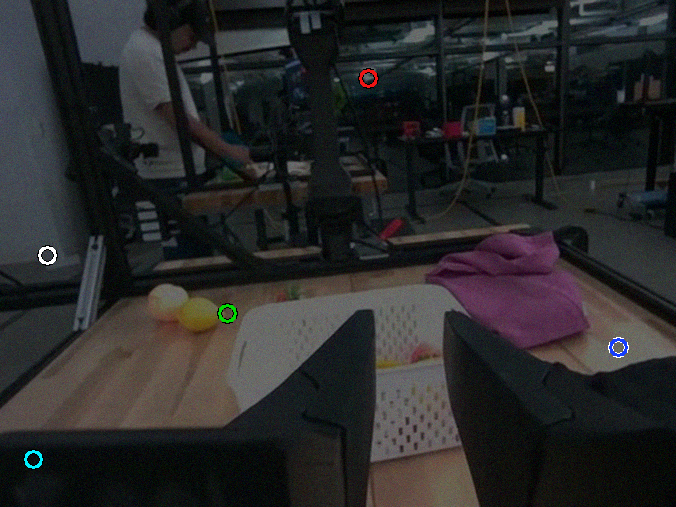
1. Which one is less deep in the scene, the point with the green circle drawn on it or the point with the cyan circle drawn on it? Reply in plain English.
It looks like the point with the cyan circle drawn on it is nearer.
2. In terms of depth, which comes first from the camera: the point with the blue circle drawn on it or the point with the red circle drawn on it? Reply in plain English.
The point with the blue circle drawn on it is closer.
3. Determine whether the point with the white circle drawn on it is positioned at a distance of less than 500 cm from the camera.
yes
